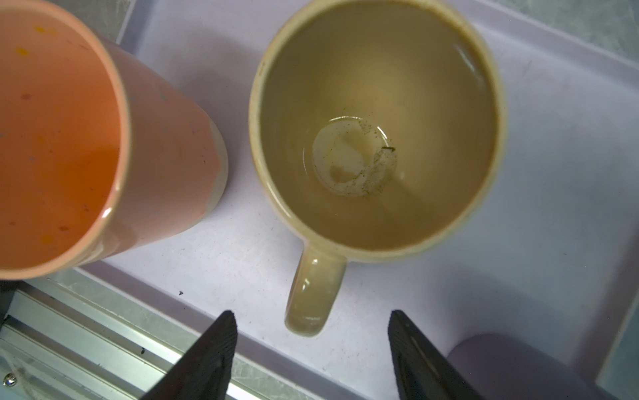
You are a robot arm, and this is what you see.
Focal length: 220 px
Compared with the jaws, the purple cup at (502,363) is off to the right.
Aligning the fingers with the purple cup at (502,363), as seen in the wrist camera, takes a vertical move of 53mm down.
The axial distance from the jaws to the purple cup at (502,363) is 15mm.
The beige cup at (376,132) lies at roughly 146mm from the camera.
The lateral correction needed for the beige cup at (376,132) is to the right.
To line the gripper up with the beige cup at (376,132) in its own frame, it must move 57mm up.
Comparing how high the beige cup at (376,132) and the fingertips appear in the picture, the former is higher.
